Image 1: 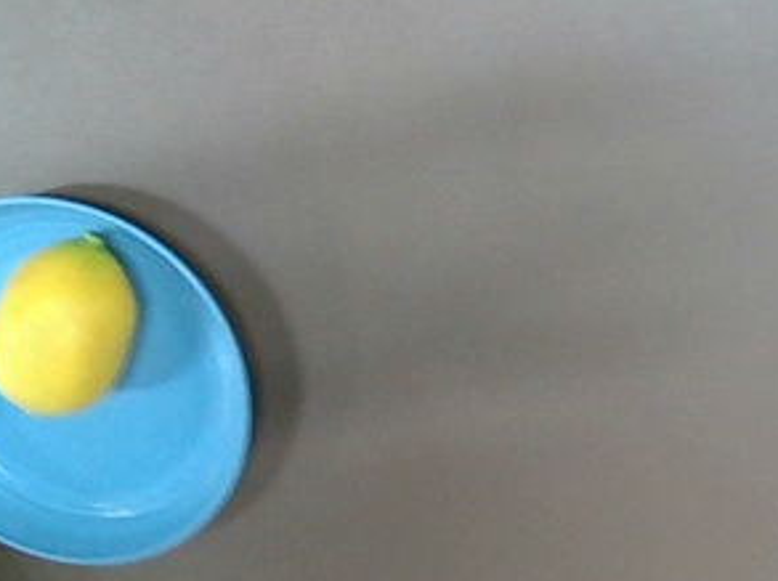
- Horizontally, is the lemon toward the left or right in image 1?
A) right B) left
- B
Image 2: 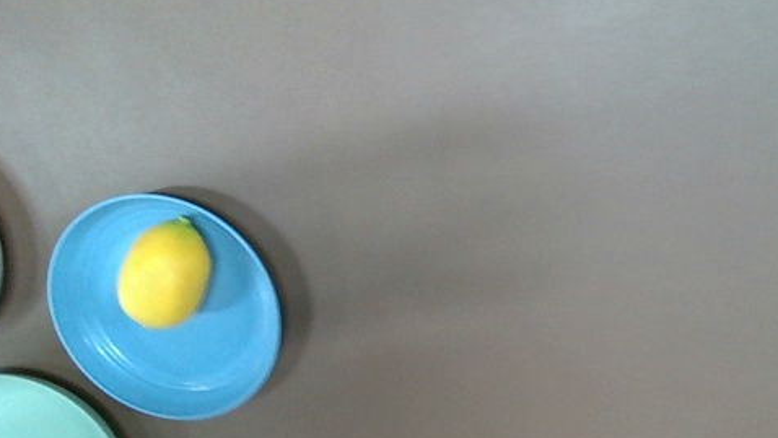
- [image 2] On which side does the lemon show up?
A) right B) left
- B
